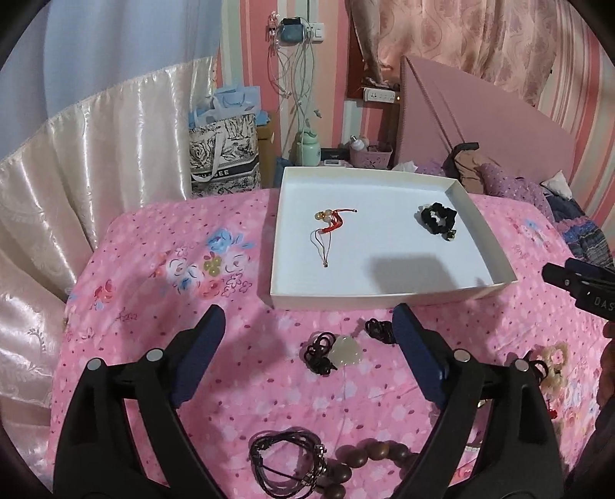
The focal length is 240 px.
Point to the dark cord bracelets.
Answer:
[285,461]

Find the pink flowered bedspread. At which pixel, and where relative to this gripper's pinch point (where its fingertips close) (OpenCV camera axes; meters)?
(162, 338), offset (-0.154, 0.065, 0.074)

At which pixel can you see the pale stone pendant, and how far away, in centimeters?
[346, 351], 21.2 centimeters

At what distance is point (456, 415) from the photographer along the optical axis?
42 mm

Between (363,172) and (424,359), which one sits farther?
(363,172)

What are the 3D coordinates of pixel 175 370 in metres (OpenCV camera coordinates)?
(-0.044, 0.042, 0.062)

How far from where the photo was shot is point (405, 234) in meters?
0.33

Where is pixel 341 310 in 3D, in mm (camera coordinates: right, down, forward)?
(38, 71, 249)

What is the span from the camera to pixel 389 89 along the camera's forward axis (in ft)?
2.86

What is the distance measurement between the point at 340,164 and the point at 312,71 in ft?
1.50

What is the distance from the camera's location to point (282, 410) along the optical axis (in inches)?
6.95

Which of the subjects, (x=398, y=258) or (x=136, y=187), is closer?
(x=398, y=258)

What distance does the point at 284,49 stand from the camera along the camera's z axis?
0.73 metres

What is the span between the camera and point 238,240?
308 mm

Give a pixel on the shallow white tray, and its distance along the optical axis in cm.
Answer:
(369, 299), 23.1 cm

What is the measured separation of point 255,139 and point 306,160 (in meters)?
0.39

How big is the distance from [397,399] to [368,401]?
29 mm

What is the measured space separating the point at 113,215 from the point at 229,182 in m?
0.38

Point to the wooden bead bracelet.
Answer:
[365,461]

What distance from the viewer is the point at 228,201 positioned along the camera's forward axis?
0.36m

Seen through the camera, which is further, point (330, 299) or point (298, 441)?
point (330, 299)

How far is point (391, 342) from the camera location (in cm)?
22.1

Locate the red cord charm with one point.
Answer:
(333, 227)
